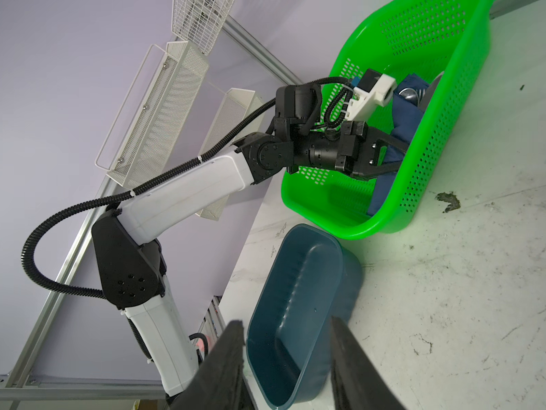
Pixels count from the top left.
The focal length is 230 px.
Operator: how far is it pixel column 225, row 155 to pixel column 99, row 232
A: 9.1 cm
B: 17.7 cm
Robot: B
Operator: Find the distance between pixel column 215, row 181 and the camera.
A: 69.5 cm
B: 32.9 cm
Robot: B
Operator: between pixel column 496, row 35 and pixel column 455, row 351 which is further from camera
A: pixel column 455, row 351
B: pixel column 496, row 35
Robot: B
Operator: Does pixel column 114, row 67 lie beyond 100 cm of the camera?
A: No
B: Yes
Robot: A
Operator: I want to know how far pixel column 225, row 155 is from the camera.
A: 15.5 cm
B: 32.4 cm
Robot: B
